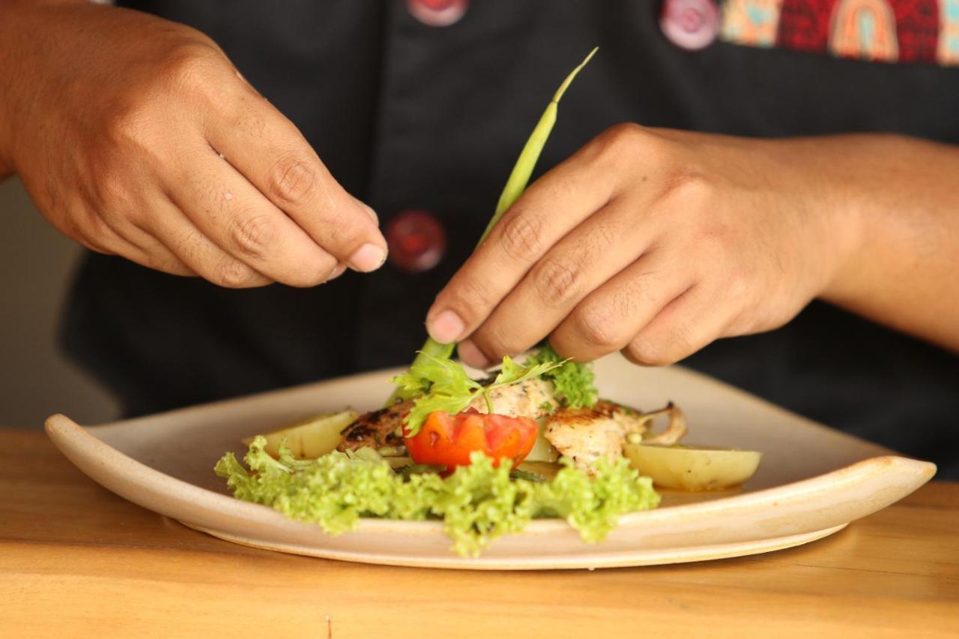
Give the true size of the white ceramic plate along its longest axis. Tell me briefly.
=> My estimate is 27.7 cm.
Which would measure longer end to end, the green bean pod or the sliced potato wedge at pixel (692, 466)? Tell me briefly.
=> I think the green bean pod.
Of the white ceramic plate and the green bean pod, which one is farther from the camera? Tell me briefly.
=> The green bean pod.
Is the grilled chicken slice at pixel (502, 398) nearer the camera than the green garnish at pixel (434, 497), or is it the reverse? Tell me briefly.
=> Going with the green garnish.
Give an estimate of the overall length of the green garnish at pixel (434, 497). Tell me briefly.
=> Maybe 13.3 cm.
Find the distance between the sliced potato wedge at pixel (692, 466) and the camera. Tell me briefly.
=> 58.0 cm, roughly.
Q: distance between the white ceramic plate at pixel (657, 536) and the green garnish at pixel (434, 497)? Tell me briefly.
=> Around 6.9 cm.
